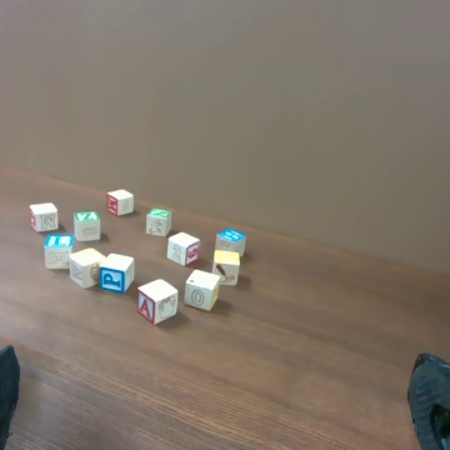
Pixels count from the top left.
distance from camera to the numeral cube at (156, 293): 40 cm.
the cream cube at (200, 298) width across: 4 cm.
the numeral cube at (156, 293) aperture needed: 4 cm.
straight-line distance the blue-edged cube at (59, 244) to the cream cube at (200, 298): 18 cm.
